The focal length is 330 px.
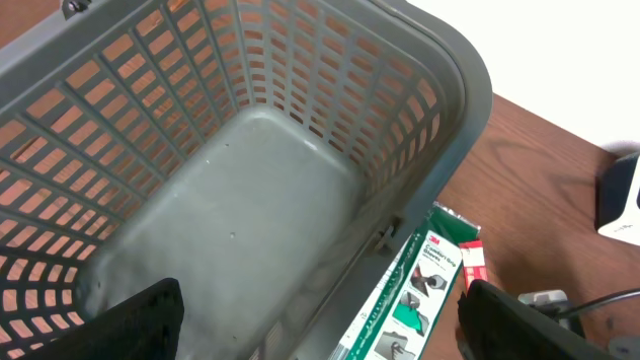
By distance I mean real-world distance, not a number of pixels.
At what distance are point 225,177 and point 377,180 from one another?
21.2 centimetres

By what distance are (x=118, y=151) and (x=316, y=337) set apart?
316 mm

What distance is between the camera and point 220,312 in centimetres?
40.9

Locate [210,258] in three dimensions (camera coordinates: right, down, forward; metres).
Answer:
(-0.144, 0.102, 0.430)

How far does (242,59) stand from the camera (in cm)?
39.8

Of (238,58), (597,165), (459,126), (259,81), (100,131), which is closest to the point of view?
(459,126)

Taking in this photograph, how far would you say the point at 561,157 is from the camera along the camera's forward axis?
0.538 meters

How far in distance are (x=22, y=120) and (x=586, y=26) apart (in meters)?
0.615

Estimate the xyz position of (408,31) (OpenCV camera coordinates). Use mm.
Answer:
(66, -111, 245)

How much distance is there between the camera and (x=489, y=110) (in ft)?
0.733

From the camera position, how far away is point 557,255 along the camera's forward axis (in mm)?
480

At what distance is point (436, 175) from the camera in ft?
0.680

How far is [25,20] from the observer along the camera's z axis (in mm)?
563

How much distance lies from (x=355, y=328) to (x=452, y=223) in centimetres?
20.2

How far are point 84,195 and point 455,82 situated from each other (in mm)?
369

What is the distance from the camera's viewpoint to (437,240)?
0.464m

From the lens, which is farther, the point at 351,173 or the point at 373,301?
the point at 351,173

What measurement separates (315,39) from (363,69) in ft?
0.180

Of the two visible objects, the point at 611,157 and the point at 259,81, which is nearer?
the point at 259,81

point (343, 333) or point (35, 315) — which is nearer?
point (343, 333)

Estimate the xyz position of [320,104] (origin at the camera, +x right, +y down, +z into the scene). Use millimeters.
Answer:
(1, -92, 404)

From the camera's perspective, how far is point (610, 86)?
1.539 ft

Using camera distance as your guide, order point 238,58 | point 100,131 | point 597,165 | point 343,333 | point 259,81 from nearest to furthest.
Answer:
point 343,333 < point 100,131 < point 238,58 < point 259,81 < point 597,165
